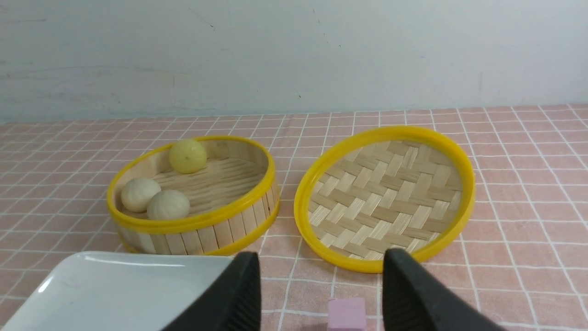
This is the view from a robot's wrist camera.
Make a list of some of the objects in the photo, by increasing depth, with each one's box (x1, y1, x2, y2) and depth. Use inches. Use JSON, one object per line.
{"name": "white tray", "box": [2, 251, 232, 331], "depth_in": 19.1}
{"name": "white ball", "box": [147, 190, 190, 220], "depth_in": 20.4}
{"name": "round woven basket lid", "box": [294, 126, 475, 273], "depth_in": 20.9}
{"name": "white ball", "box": [121, 177, 161, 213], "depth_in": 21.8}
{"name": "round woven basket", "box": [107, 137, 280, 255], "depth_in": 22.4}

